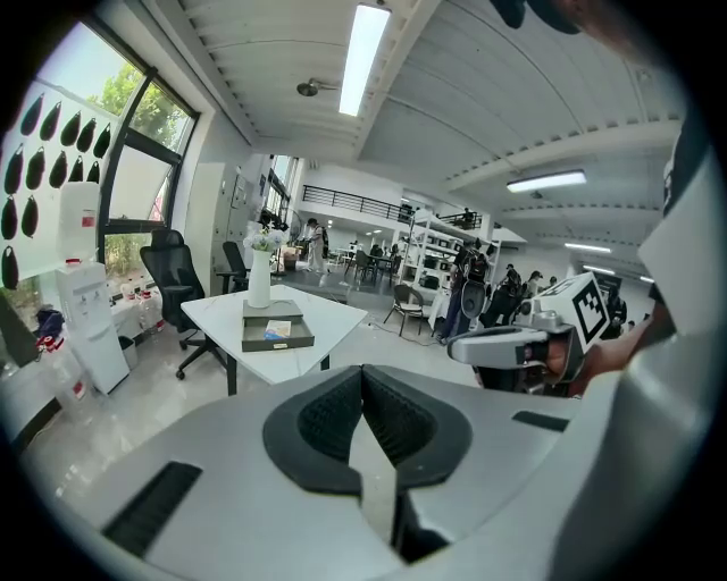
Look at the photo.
How much more depth does the surface at (444, 308) have than the surface at (276, 333)?
Answer: About 6.3 ft.
As seen in the photo, which lies farther from the camera: the surface at (340, 215) or the surface at (383, 328)?
Answer: The surface at (340, 215).
does the surface at (278, 269) sit closer to the lens than the surface at (289, 145) does
(Y/N)
Answer: N.
Please estimate how far the surface at (278, 269) lies from the surface at (444, 308).
Answer: About 11.3 ft.
How far away from the viewer does the surface at (209, 316) sit?
Answer: About 1.9 ft.
How much is the distance from the surface at (276, 333) to the surface at (383, 328)?
Answer: About 7.1 ft.
